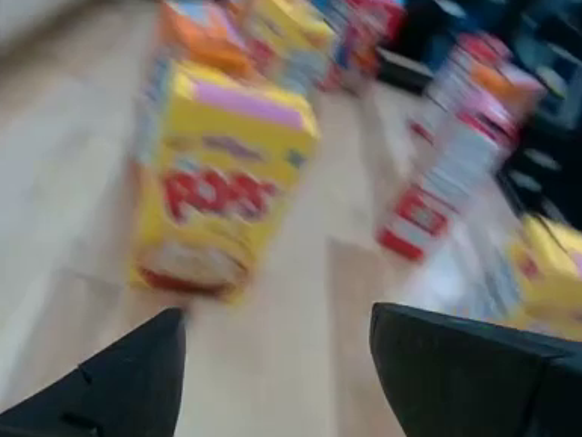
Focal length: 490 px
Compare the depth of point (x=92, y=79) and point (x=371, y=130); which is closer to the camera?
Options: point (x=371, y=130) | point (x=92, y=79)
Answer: point (x=92, y=79)
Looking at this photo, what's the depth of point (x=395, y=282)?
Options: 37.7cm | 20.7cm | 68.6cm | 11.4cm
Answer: 37.7cm
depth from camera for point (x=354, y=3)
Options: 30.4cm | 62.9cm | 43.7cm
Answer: 62.9cm
